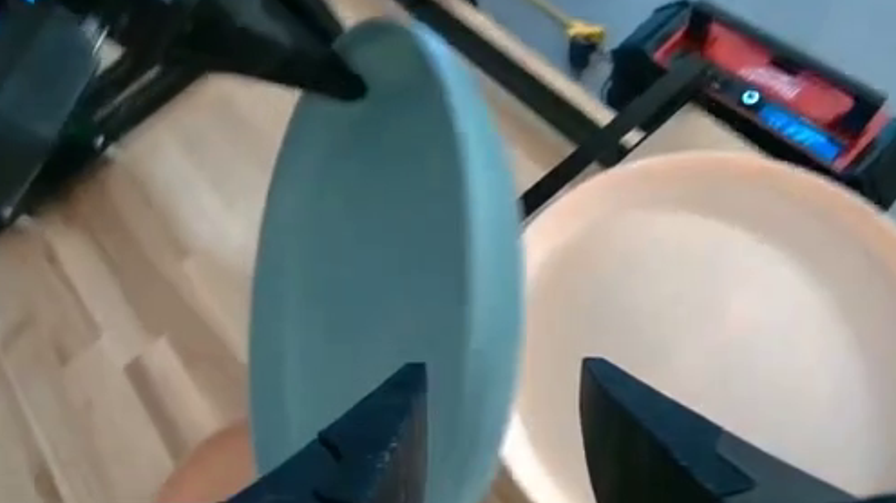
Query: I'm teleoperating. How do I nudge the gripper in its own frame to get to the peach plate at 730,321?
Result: right 0.117m / down 0.054m / forward 0.150m
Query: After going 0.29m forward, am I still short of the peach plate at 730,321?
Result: no
